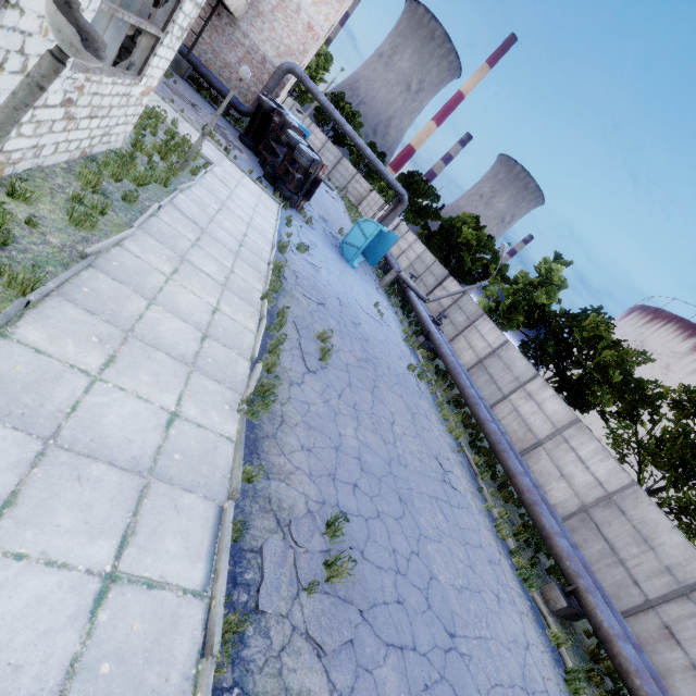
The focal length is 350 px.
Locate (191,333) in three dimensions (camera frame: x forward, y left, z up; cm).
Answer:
(609, 273, 26)

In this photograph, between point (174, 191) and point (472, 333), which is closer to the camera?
point (174, 191)

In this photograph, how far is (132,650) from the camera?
2885 mm

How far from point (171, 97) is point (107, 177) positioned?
1186cm

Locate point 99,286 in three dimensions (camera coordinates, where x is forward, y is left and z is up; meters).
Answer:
(5.25, 3.75, 0.93)

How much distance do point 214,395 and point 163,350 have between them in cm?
102

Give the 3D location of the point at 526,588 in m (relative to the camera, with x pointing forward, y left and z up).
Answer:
(9.09, -4.67, -6.29)

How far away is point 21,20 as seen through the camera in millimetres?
3744

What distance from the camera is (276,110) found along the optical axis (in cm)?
1988

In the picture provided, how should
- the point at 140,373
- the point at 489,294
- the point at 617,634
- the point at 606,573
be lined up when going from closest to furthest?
the point at 140,373 → the point at 617,634 → the point at 606,573 → the point at 489,294

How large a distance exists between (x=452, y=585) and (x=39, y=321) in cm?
804

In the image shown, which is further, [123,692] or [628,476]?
[628,476]

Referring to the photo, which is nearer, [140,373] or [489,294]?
[140,373]

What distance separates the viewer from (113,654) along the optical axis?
9.17 feet

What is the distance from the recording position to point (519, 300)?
2609 cm

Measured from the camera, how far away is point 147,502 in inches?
145

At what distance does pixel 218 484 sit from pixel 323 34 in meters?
29.3

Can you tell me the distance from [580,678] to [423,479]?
4906 mm

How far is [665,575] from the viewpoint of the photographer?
1005 centimetres

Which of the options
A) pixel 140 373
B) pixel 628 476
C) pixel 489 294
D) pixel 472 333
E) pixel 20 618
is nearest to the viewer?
pixel 20 618

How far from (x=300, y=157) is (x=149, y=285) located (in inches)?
540

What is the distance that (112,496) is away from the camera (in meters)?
3.53

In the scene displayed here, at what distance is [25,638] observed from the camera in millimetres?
2520
